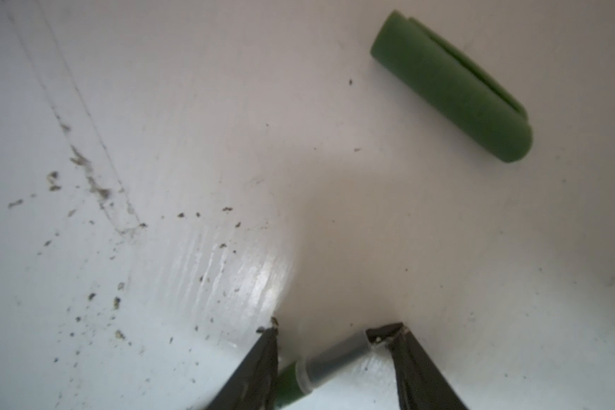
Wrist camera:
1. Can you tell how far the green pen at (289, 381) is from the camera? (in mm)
95 mm
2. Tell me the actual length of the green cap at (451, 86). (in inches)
2.3 in
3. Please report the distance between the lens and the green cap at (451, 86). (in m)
0.073 m
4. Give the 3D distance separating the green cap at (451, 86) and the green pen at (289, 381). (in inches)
4.5 in
